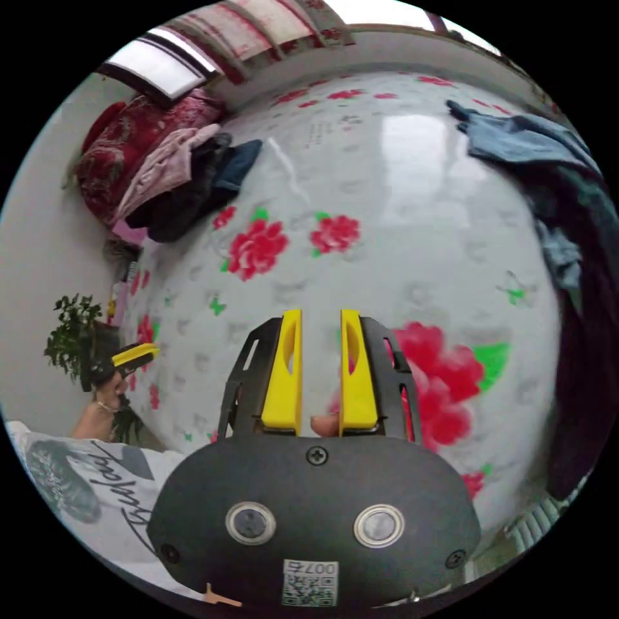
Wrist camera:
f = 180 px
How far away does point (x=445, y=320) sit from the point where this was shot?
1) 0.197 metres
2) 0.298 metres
1

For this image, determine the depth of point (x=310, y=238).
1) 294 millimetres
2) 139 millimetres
1

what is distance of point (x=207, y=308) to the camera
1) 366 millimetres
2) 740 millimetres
1

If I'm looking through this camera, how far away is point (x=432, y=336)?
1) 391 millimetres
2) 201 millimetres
2

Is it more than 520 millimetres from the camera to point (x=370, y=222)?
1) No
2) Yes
1

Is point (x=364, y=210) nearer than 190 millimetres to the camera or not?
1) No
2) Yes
1

